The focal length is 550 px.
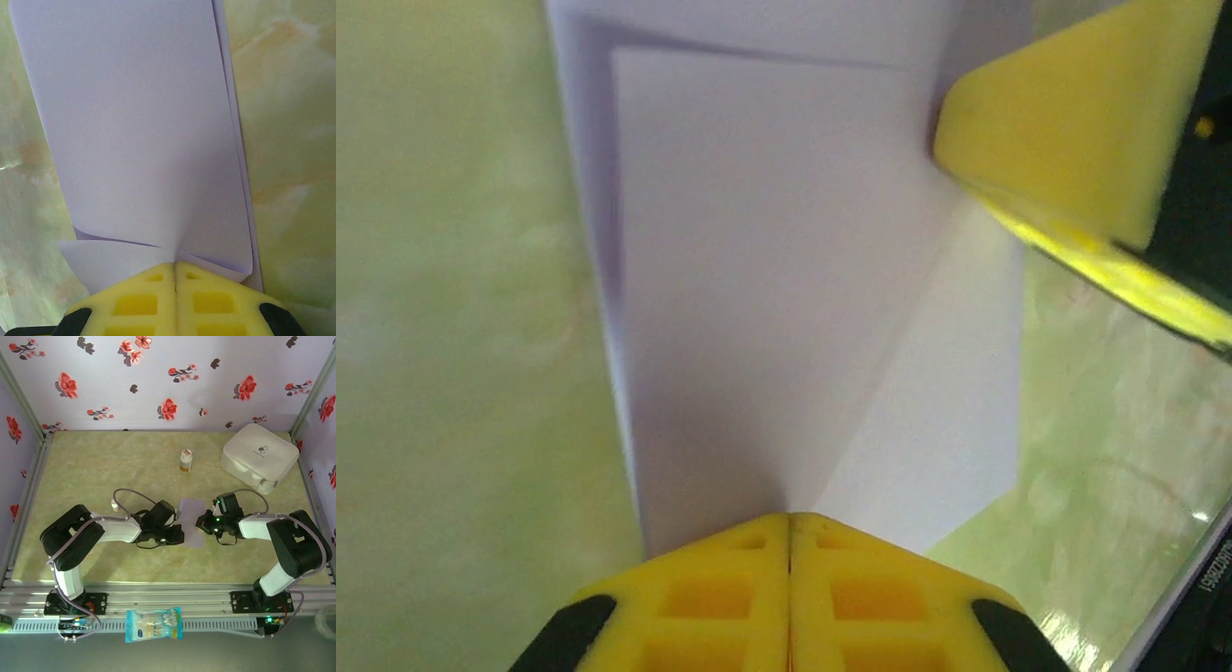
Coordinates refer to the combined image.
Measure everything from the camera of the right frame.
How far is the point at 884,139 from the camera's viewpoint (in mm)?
93

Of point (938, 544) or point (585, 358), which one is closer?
point (585, 358)

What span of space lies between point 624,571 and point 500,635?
17 mm

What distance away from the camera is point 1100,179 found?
75mm

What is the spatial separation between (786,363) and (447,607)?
0.05m

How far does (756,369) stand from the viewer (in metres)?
0.09

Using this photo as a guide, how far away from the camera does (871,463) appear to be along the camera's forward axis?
0.348ft

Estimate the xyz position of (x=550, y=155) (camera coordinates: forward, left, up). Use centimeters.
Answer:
(6.2, 2.6, 2.0)

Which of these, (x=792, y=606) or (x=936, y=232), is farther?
(x=936, y=232)

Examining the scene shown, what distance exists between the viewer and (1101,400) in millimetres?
168

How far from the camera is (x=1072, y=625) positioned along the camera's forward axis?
187mm

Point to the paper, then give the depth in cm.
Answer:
[755, 282], 8.2 cm

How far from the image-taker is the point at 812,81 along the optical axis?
82mm

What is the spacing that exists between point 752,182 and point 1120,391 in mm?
155

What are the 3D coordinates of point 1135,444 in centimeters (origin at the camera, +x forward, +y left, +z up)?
(19.5, -12.6, -3.9)

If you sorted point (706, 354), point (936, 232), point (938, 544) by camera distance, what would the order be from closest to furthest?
point (706, 354) < point (936, 232) < point (938, 544)

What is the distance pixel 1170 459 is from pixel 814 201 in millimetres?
217

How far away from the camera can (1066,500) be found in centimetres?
16.6
